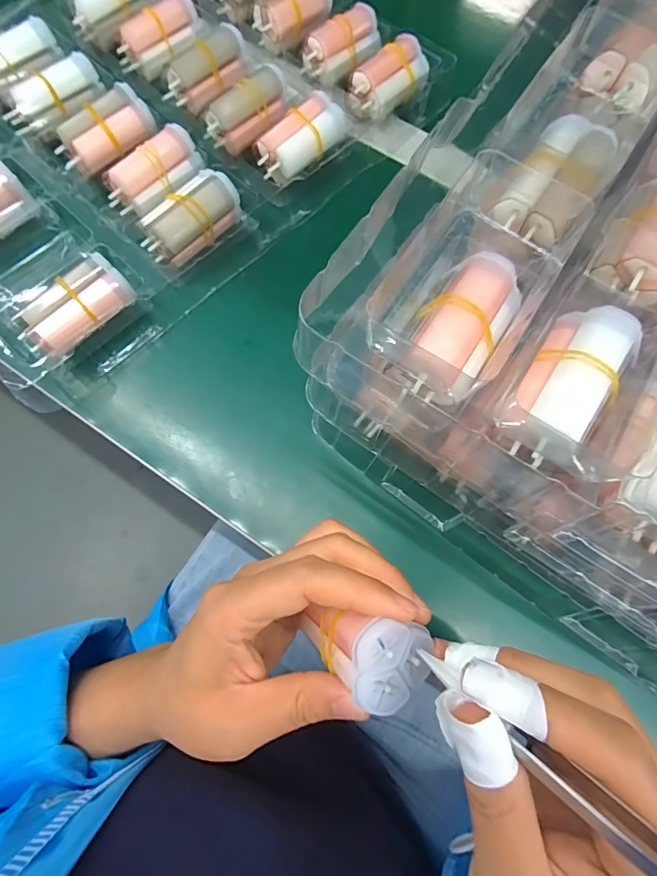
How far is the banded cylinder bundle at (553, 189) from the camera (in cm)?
20.6
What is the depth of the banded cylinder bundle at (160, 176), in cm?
29.3
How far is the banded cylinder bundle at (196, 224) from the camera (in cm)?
28.3
